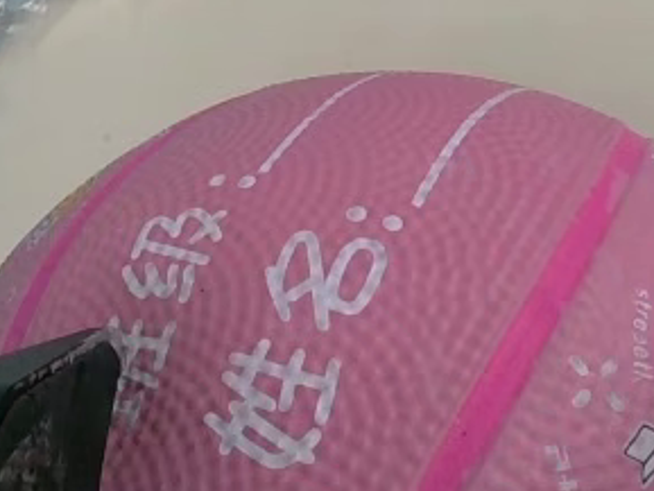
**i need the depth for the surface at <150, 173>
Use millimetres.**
Around 126mm.

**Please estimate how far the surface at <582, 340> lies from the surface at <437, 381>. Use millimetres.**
Around 17mm.

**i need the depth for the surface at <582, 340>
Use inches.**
Around 3.7in.

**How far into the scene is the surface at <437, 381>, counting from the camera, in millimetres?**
Around 90mm.

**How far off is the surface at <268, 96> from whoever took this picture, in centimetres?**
Around 13.6cm.

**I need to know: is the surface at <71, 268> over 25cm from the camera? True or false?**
False.

